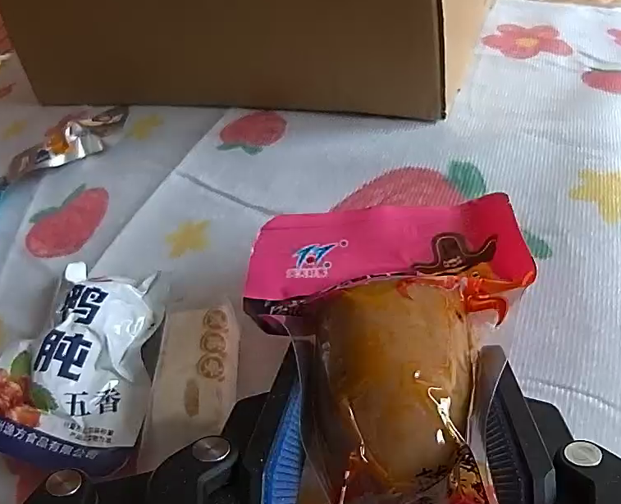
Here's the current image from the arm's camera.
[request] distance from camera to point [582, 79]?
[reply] Maybe 22.3 centimeters.
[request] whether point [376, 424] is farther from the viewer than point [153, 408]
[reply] no
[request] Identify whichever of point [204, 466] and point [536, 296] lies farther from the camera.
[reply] Point [536, 296], by depth.
